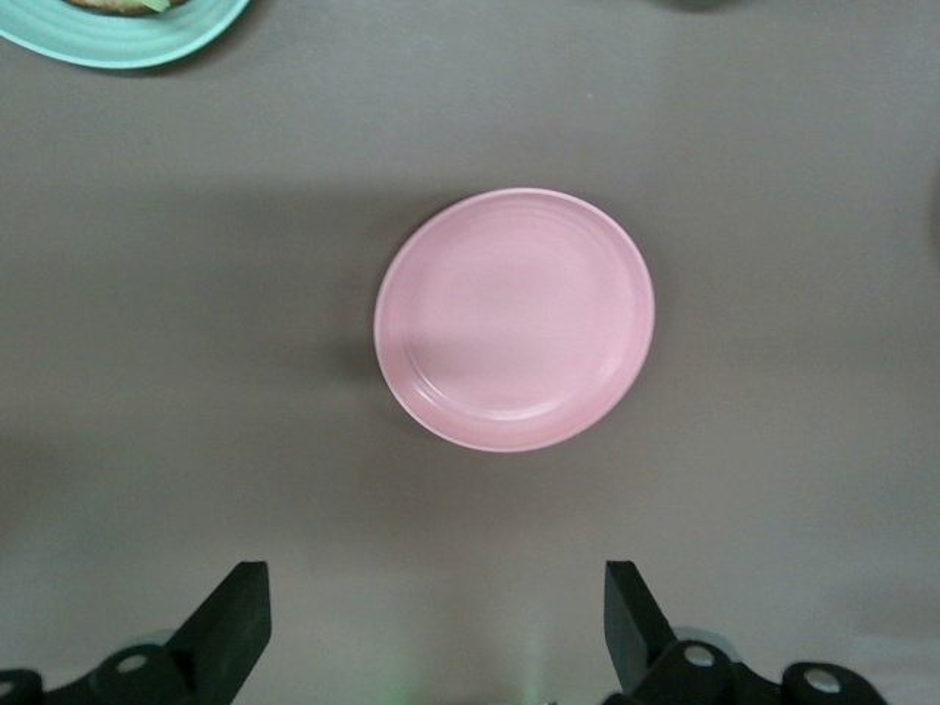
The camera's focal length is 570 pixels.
- Which way must you shift to be aligned with the pale pink plate near (514, 317): left or right?
- Right
- Do the fingers need to come up or go down in the wrist cam's view to aim at the pale pink plate near (514, 317)?
- Up
- I need the approach-axis distance from the fingertips to the pale pink plate near (514, 317). Spell it out.
- Twenty-six centimetres
